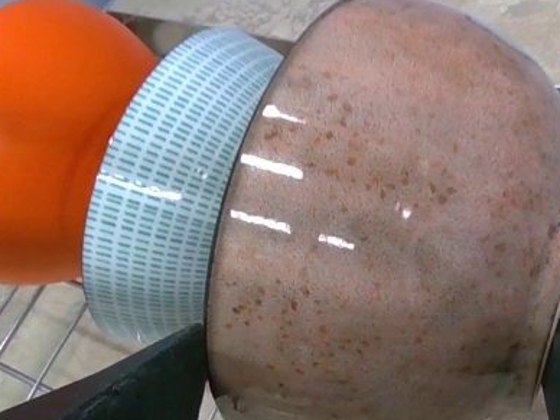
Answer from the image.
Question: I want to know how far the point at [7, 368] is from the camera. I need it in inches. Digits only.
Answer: 13

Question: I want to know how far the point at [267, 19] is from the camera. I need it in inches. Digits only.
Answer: 16

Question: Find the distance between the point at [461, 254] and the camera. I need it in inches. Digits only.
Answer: 4

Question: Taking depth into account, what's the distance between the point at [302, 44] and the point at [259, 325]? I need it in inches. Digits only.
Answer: 2

